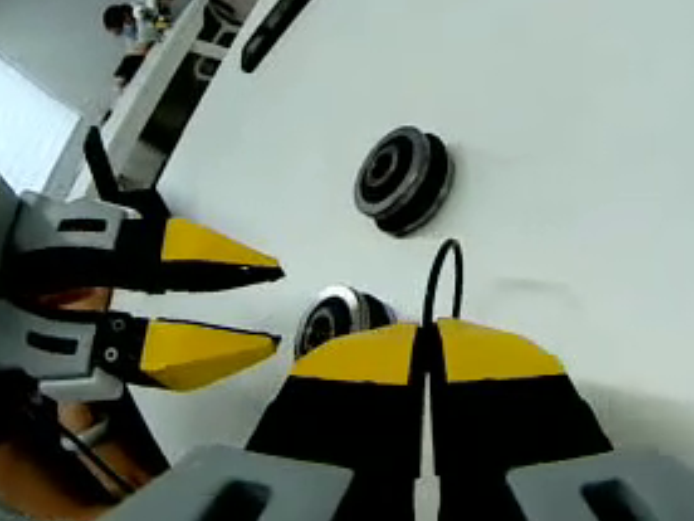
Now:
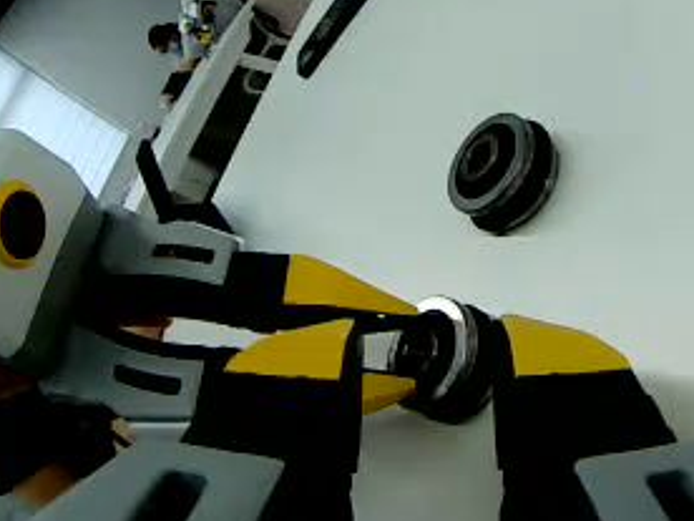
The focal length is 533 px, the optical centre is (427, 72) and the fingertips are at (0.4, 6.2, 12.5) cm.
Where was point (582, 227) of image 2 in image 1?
[472, 231]
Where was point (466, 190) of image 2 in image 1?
[369, 194]
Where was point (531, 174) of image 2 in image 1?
[426, 184]
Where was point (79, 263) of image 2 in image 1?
out of view
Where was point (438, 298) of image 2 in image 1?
[339, 285]
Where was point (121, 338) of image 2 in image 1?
[32, 307]
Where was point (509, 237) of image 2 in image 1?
[404, 239]
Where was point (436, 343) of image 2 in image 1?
[333, 326]
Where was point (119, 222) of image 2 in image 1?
[30, 206]
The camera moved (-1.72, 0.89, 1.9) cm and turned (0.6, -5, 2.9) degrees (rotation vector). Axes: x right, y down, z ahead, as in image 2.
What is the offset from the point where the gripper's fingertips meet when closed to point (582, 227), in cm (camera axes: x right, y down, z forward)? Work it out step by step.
Match in image 1: (472, 231)
Lens distortion: too large to triangulate
Estimated depth ≈ 16.4 cm
Right of the camera ≈ 5.1 cm
Down from the camera ≈ 5.1 cm
Offset = (right, down, depth) - fingertips = (5.1, 5.1, 16.4) - (0.4, 6.2, 12.5) = (4.7, -1.1, 3.9) cm
If I closed now, would that point be between the fingertips? no
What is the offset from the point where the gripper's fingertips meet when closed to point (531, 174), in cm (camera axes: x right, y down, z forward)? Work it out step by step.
Match in image 1: (426, 184)
Lens distortion: too large to triangulate
Estimated depth ≈ 18.0 cm
Right of the camera ≈ 3.6 cm
Down from the camera ≈ 3.6 cm
Offset = (right, down, depth) - fingertips = (3.6, 3.6, 18.0) - (0.4, 6.2, 12.5) = (3.2, -2.6, 5.5) cm
If I closed now, would that point be between the fingertips? no
